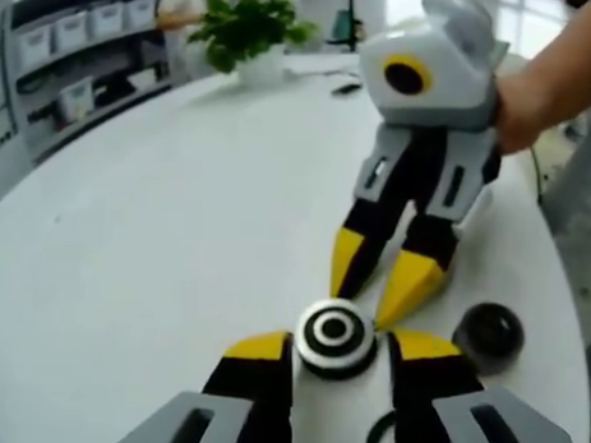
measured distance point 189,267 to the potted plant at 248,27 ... 25.5in
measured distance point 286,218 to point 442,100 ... 6.1in
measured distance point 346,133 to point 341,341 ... 12.5in
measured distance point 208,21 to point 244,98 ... 10.8in
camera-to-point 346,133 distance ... 14.6in
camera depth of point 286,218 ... 9.1in
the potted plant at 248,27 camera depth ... 22.3in
